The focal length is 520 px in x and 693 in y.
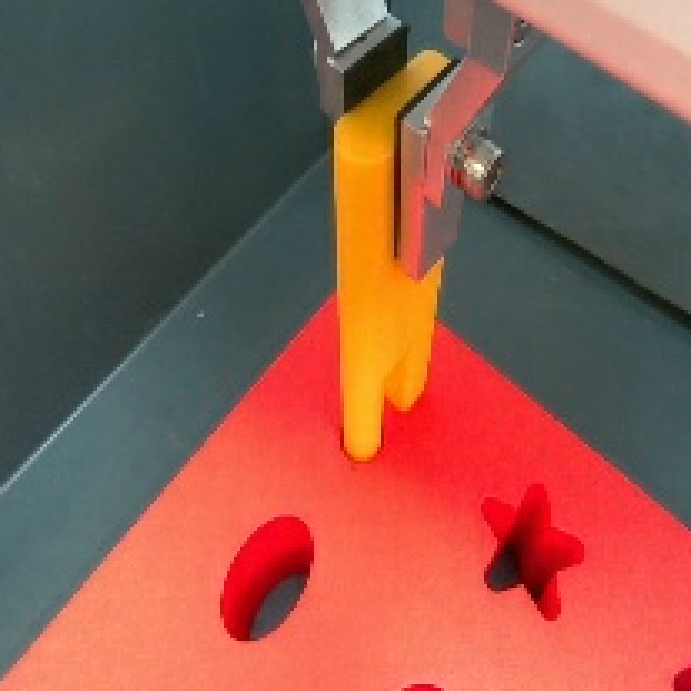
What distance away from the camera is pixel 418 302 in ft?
0.572

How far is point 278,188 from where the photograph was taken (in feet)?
1.137

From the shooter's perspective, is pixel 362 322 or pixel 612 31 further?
pixel 362 322

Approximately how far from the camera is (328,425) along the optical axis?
215 millimetres

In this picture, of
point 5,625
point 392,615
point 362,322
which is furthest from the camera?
point 5,625

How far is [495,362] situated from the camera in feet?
0.937

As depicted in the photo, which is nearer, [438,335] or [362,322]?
[362,322]

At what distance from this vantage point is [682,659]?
0.169 m

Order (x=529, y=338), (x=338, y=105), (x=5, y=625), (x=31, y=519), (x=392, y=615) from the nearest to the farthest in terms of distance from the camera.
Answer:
(x=338, y=105)
(x=392, y=615)
(x=5, y=625)
(x=31, y=519)
(x=529, y=338)

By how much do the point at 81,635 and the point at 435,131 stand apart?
16.9 cm

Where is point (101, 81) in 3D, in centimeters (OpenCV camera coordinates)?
(-11.6, -9.5, 25.0)

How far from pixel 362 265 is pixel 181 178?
0.608 feet

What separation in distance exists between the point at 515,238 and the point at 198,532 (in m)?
0.234

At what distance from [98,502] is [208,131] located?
0.159m

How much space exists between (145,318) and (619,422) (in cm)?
26.2

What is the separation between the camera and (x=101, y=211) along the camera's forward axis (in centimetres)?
26.6

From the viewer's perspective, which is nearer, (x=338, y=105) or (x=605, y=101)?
(x=338, y=105)

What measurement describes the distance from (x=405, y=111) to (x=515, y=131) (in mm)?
235

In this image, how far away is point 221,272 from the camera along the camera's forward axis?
323 mm

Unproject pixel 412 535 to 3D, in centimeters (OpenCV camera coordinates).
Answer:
(2.5, 5.3, 19.2)

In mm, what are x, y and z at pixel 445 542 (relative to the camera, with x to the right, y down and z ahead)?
(37, 54, 191)

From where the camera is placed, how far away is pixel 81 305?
0.889ft

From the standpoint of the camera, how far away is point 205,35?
28.0 centimetres
